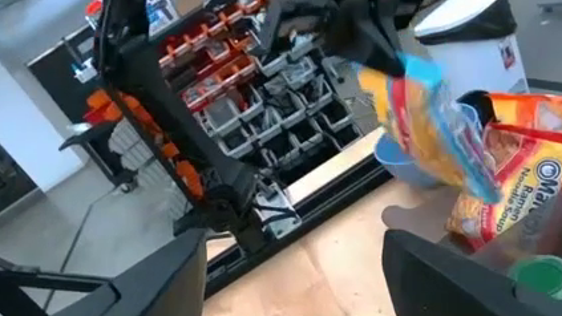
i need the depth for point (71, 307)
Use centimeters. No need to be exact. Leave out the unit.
6
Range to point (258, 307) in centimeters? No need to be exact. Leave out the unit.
61
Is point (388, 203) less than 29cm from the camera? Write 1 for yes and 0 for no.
0
